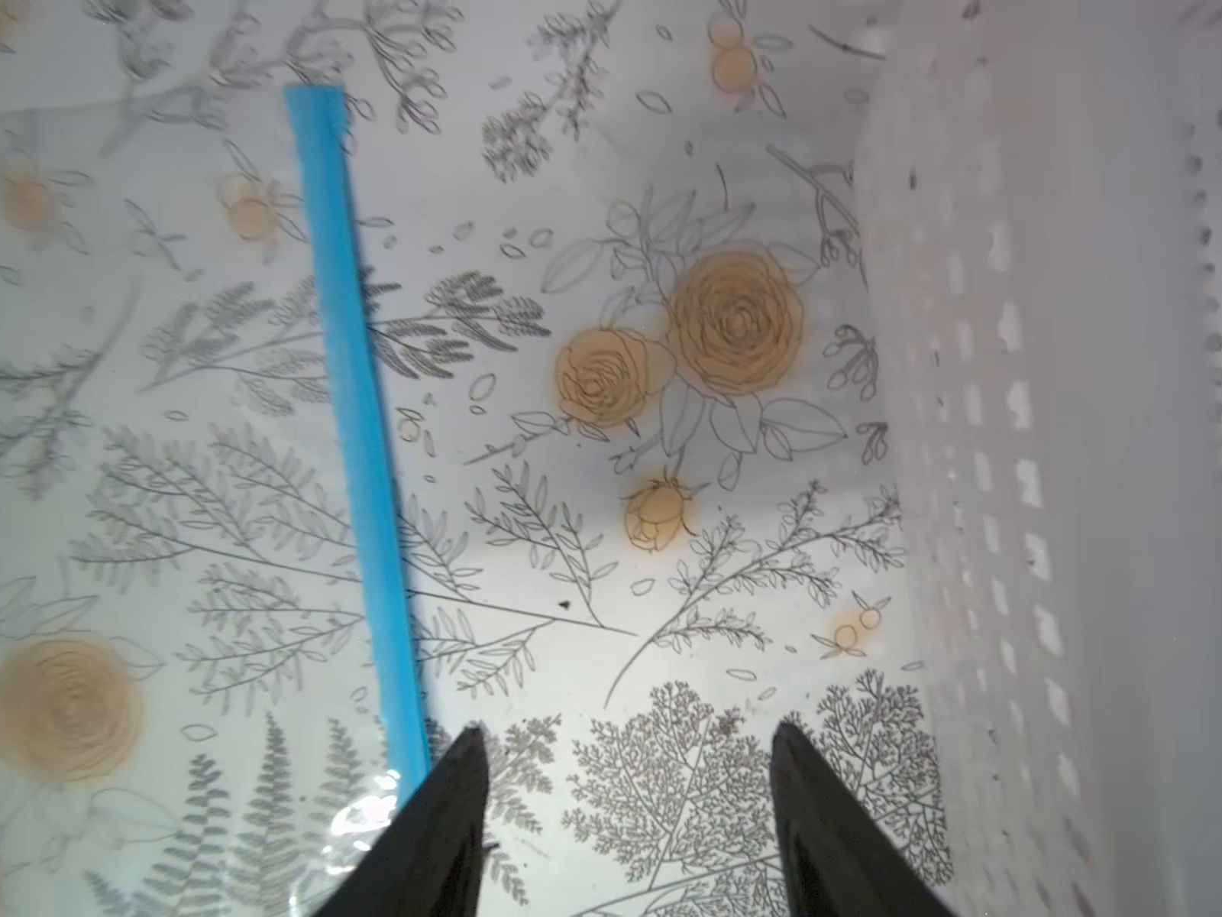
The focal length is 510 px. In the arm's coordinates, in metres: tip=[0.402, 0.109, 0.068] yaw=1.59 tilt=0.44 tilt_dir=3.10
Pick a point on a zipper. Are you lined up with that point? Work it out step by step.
Zipper: at (350, 414)
Going straight down, the gripper lands at: (620, 642)
Gap right in the image ≈ -0.077 m
Gap up in the image ≈ 0.061 m
Image right, in the arm's axes = (cos(yaw), sin(yaw)) = (cos(1.59), sin(1.59)) = (-0.019, 1.000)
Image up, in the arm's axes = (-sin(yaw), cos(yaw)) = (-1.000, -0.019)
Move = gap right · image right + gap up · image up = -0.077 · (-0.019, 1.000) + 0.061 · (-1.000, -0.019) = (-0.060, -0.078) m
Goal = tip + move = (0.402, 0.109) + (-0.060, -0.078) = (0.342, 0.031) m
Length of the move = √((-0.060)² + (-0.078)²) = 0.098 m
Lined up (within 0.02 m)? 0.098 ≥ 0.02, so no
